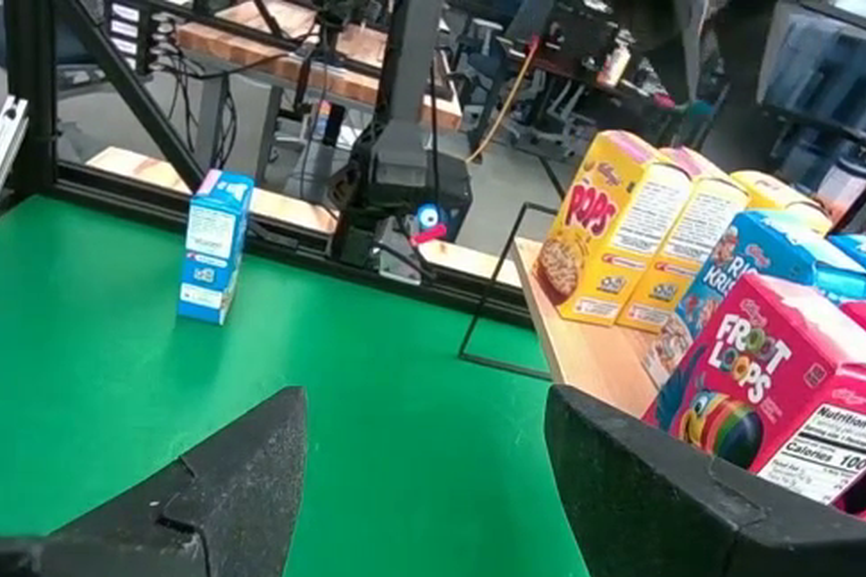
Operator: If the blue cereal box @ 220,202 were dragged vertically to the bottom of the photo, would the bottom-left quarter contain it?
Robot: yes
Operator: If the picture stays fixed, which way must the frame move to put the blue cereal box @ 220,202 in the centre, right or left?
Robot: left
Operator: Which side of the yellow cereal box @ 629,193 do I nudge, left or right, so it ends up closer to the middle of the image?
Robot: right
